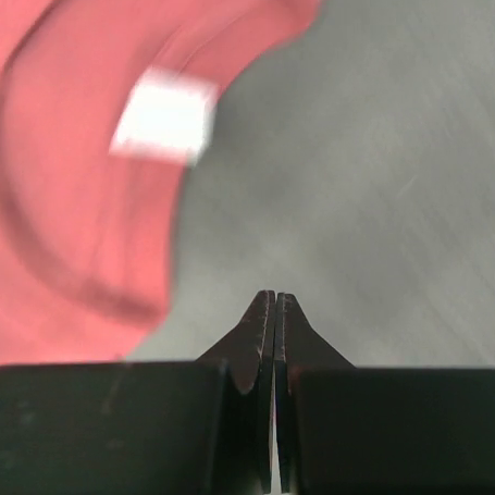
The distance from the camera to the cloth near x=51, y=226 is 17 cm.
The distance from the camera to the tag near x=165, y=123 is 18 cm.
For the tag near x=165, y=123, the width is 4 cm.
